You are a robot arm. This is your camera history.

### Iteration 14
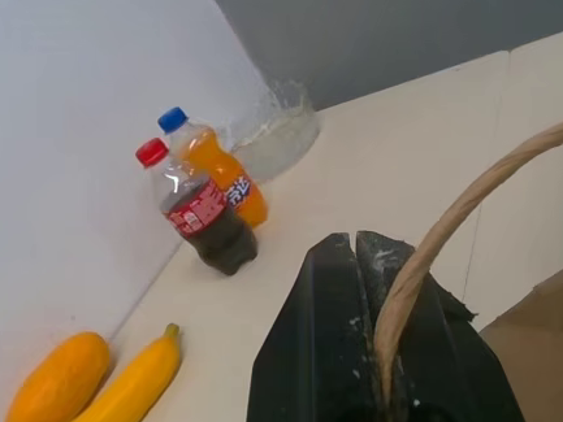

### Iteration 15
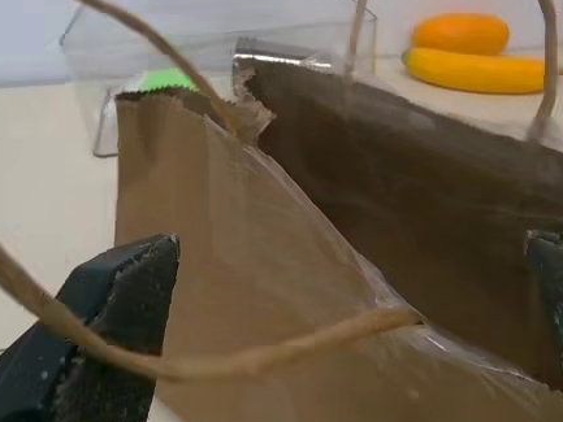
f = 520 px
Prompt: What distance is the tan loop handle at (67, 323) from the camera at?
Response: Approximately 6.7cm

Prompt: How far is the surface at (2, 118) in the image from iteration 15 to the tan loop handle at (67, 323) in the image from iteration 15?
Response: Approximately 52.0cm

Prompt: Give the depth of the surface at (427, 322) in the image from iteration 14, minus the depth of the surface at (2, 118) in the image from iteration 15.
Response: -44.9cm

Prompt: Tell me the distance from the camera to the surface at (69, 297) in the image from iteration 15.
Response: Approximately 7.2cm

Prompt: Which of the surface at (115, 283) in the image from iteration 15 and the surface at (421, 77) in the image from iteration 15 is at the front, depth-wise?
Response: The surface at (115, 283) in the image from iteration 15

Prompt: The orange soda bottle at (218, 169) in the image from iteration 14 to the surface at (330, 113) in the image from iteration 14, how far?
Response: Approximately 26.2cm

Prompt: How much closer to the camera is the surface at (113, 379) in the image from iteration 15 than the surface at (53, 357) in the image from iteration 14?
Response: 42.9cm

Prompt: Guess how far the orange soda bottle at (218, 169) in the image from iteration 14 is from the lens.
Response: Approximately 55.0cm

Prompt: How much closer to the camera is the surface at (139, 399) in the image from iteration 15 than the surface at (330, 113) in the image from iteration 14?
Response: 67.0cm

